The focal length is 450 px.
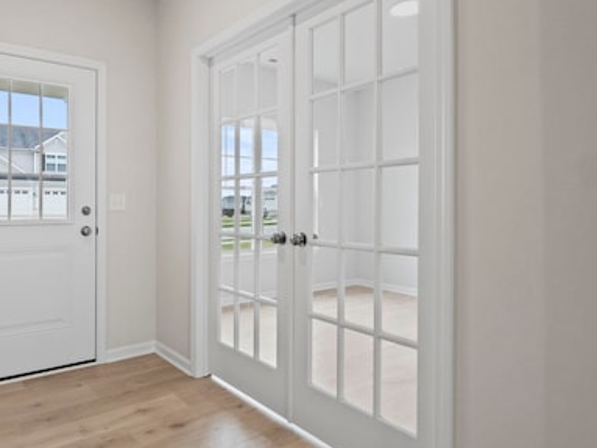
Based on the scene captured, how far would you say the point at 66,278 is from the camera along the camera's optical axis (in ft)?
9.29

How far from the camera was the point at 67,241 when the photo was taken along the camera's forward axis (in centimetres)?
283

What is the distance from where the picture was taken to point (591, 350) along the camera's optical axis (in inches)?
51.9

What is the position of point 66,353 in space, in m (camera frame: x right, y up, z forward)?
(-1.59, -0.89, 2.85)

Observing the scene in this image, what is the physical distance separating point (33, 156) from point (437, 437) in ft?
8.80

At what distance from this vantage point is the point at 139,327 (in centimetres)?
321

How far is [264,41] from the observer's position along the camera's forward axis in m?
2.44

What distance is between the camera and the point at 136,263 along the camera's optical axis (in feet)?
10.5

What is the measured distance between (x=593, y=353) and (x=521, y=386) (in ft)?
0.71

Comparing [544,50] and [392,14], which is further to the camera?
[392,14]

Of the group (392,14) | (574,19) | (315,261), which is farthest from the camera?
(315,261)

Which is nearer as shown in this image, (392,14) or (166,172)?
(392,14)

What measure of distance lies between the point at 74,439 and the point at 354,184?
1.79 m

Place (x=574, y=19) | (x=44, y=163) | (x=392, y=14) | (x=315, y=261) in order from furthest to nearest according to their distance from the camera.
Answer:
1. (x=44, y=163)
2. (x=315, y=261)
3. (x=392, y=14)
4. (x=574, y=19)

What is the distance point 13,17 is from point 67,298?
1.87 metres

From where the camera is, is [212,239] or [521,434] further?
[212,239]

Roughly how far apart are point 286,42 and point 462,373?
1.69 m

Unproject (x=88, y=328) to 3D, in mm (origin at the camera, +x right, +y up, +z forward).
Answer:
(-1482, -735, 2943)

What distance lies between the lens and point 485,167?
4.91 feet

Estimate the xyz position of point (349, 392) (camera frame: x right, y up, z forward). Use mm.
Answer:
(209, -744, 2063)

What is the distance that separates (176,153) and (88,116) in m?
0.67

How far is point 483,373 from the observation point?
152 centimetres

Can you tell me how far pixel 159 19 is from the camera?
320cm
